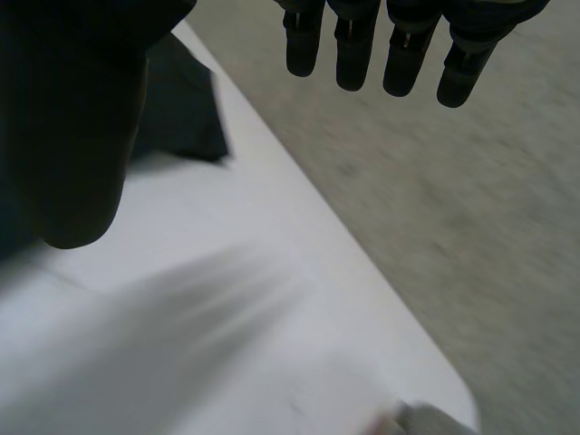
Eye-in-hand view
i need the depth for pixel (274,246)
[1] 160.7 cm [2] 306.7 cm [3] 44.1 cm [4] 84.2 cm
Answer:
3
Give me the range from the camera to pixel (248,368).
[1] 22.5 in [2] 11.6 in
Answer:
2
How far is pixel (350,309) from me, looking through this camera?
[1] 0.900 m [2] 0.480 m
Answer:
2
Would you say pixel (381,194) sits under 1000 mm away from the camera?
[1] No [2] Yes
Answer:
2
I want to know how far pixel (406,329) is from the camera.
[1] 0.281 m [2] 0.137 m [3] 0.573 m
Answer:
3
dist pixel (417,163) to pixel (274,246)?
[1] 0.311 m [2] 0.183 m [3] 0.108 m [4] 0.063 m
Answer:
1
